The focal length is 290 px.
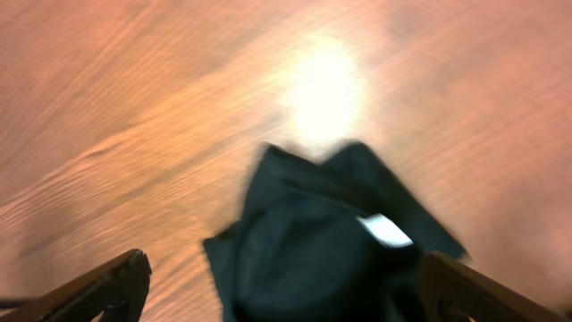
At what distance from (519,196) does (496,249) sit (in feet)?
0.18

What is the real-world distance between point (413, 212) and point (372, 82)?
13.8 centimetres

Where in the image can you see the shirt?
(304, 241)

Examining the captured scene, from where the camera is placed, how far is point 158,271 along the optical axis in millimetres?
349

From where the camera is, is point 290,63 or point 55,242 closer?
point 290,63

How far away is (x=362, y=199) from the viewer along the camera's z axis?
0.30 meters

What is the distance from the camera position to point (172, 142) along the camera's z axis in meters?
0.34

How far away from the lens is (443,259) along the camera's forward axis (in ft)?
0.27

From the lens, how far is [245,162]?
1.060 feet

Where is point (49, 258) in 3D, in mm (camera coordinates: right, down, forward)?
(-308, 131, 378)

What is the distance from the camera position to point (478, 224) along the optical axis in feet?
0.92

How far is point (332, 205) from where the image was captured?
12.00 inches

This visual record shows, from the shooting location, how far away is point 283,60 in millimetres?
310

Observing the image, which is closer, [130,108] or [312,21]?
[312,21]

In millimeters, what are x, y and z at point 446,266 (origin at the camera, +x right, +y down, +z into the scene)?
(46, 30, 80)

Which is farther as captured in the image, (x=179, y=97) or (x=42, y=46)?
(x=42, y=46)

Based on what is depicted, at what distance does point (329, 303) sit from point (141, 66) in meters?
0.34

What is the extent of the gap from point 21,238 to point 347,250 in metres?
0.43
